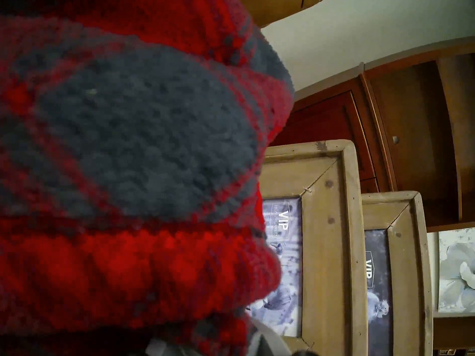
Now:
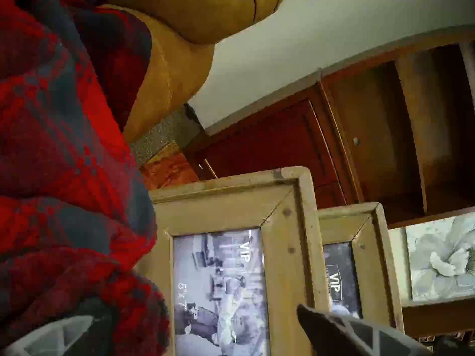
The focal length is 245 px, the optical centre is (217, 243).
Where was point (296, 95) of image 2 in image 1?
[337, 87]
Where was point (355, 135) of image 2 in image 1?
[395, 133]
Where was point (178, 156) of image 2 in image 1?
hidden
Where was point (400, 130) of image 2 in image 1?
[440, 132]
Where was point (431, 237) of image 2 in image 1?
[462, 246]
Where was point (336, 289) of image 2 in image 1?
[368, 276]
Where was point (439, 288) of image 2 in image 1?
[466, 300]
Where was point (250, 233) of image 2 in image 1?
[290, 202]
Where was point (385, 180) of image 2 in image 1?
[422, 182]
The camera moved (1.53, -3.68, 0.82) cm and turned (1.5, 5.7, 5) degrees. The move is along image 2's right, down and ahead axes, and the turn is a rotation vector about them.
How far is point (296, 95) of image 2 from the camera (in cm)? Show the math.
Same point in image 1: (337, 87)
Lens distortion: too large to triangulate
Depth by eye ≈ 96.3 cm
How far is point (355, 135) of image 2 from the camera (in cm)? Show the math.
Same point in image 1: (395, 133)
Lens distortion: too large to triangulate
Depth by eye ≈ 130.8 cm
